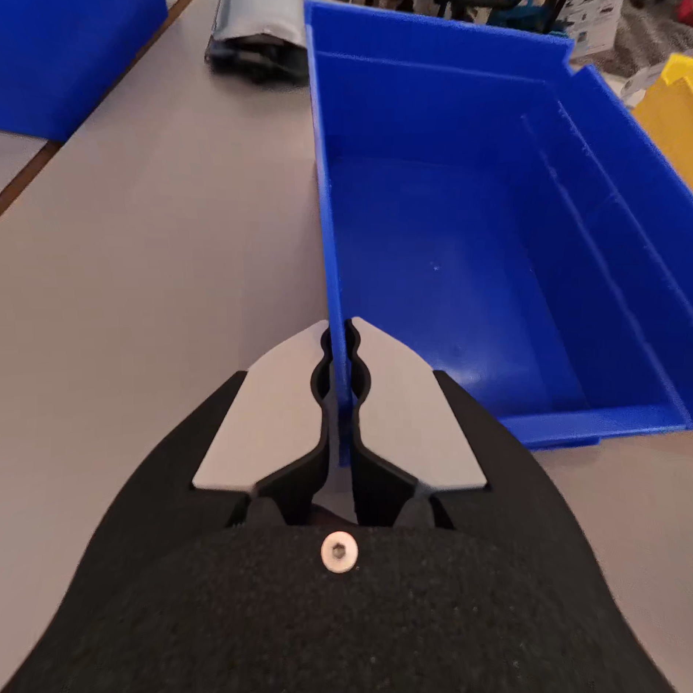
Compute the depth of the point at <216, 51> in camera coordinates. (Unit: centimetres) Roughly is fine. 30 centimeters
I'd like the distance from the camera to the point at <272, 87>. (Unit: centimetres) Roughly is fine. 33 centimeters
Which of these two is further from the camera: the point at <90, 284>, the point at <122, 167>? The point at <122, 167>
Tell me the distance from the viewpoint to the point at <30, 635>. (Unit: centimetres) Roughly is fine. 13 centimeters
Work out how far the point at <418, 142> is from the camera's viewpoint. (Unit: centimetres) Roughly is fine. 29 centimeters
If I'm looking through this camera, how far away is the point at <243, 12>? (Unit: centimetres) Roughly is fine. 32 centimeters
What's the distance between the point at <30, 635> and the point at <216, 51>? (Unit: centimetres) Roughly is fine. 46 centimeters
